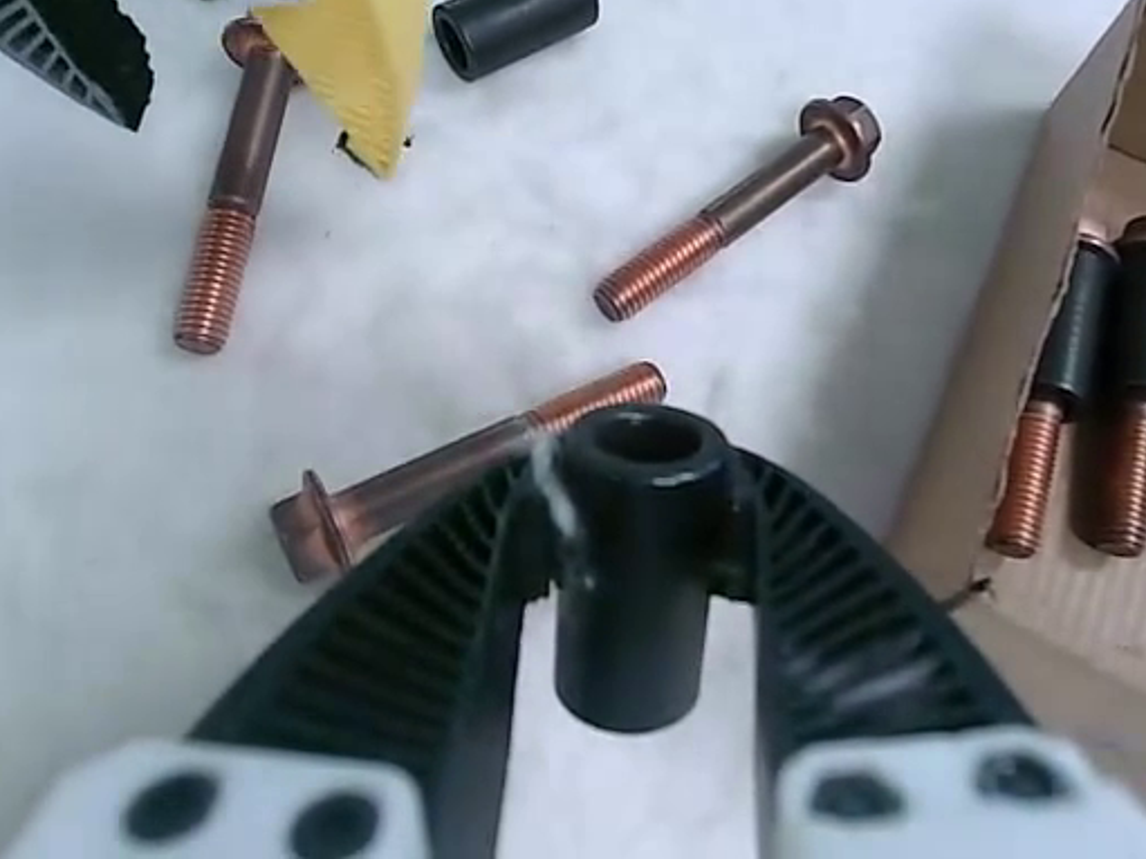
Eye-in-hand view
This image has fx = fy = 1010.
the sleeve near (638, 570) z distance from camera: 11.8 centimetres.
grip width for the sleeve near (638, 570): 2.1 centimetres.
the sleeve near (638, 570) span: 4.1 centimetres.
